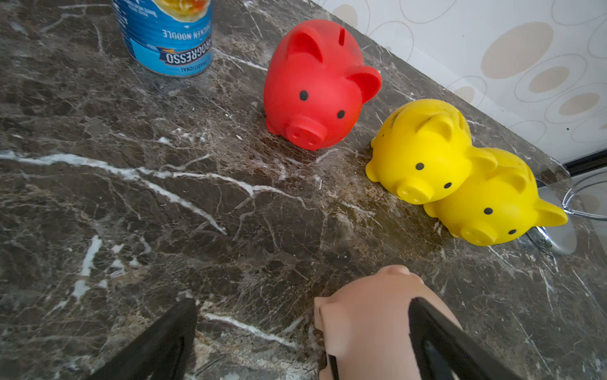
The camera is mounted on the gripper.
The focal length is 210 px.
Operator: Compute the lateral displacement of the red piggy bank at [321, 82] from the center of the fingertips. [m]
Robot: Right by 0.017 metres
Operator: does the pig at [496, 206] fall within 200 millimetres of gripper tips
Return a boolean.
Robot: False
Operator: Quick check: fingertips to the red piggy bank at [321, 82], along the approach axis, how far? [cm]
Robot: 12.9 centimetres
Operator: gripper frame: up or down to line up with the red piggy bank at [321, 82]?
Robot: Up
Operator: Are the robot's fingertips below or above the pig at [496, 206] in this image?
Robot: Below
